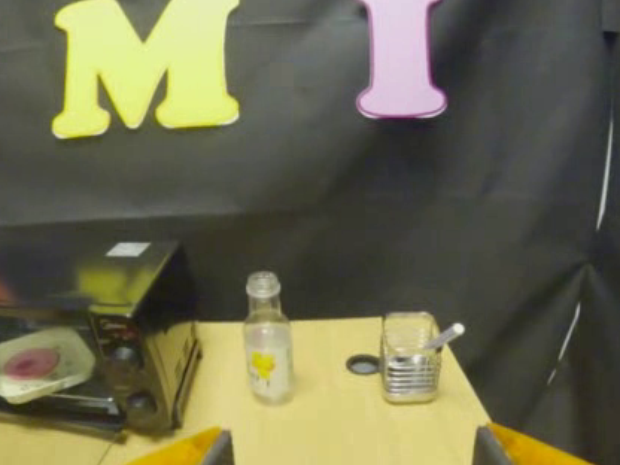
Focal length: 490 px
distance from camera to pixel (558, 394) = 1.008 m
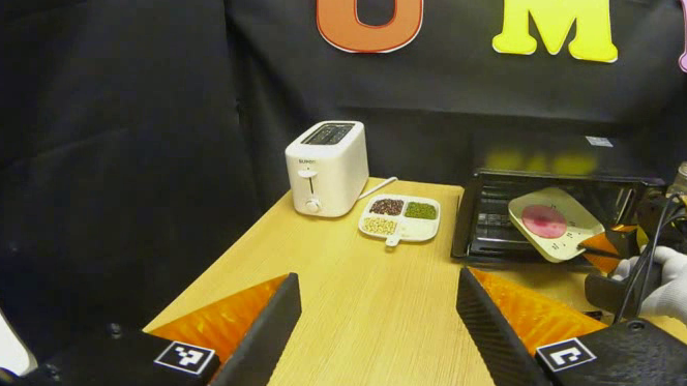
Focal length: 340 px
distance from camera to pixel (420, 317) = 0.429 m
